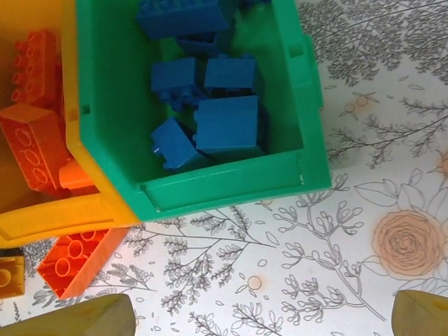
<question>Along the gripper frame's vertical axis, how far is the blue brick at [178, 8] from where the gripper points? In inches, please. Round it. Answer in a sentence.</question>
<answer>The up/down offset of the blue brick at [178, 8] from the tool axis, in gripper coordinates, is 3 in up.</answer>
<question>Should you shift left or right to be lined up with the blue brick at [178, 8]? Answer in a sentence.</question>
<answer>Relative to my fingers, the blue brick at [178, 8] is on my left.</answer>
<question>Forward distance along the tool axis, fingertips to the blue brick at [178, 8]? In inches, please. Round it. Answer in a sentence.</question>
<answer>In the gripper's forward direction, the gap from the tips to the blue brick at [178, 8] measures 6 in.</answer>
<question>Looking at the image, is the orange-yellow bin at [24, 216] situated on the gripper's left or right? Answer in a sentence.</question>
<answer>To line up with the orange-yellow bin at [24, 216], the gripper must shift left.</answer>
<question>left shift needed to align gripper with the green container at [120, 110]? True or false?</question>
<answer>True.</answer>
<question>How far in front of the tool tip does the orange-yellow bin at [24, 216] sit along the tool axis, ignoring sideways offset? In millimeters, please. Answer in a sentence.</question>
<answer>Measured along the approach axis, the fingertips are short of the orange-yellow bin at [24, 216] by 117 mm.</answer>
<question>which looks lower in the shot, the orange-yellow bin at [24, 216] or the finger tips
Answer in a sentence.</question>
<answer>In the shot, the finger tips appear lower than the orange-yellow bin at [24, 216].</answer>
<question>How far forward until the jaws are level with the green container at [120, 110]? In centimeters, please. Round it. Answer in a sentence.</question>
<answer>For the fingertips to be even with the green container at [120, 110], the arm must advance 12 cm.</answer>
